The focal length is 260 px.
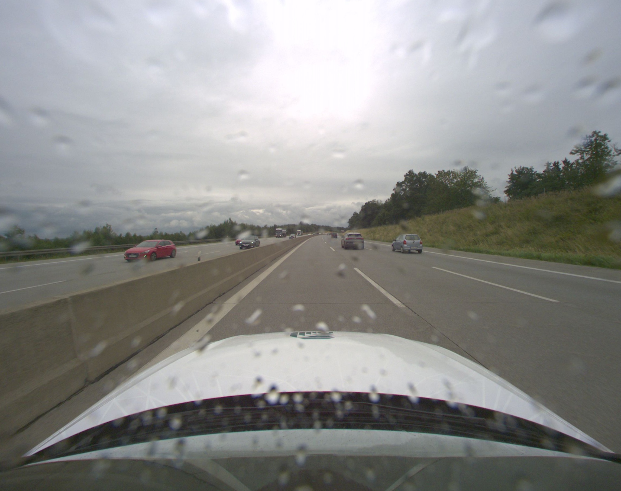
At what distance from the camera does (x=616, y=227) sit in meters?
15.4

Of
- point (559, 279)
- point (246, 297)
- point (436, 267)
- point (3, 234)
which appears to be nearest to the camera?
point (246, 297)

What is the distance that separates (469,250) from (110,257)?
99.2 ft

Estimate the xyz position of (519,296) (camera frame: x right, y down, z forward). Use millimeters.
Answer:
(4924, 1174, 6318)

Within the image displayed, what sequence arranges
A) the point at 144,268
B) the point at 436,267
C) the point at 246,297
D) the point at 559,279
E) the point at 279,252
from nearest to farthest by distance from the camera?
the point at 246,297
the point at 559,279
the point at 436,267
the point at 144,268
the point at 279,252

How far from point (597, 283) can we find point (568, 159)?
91219 millimetres

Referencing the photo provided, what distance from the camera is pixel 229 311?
17.3ft

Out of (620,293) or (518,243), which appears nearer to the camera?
(620,293)

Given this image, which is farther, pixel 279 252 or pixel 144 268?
pixel 279 252

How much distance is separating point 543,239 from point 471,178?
47.7 metres

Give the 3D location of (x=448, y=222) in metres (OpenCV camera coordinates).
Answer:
(19.82, -3.36, 37.72)

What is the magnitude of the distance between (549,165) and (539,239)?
7320 centimetres

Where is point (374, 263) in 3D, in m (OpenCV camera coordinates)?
(3.20, 0.87, 13.15)

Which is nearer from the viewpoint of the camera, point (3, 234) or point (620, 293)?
point (620, 293)

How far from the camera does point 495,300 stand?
5.95 meters

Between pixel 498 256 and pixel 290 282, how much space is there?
48.1ft

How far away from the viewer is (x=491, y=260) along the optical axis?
14.1m

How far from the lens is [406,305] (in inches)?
220

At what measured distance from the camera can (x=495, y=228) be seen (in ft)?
87.1

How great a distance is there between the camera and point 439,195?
62.6 m

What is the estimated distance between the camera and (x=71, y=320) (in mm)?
2696

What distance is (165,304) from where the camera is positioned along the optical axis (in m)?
4.33

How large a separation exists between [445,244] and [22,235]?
88181 millimetres
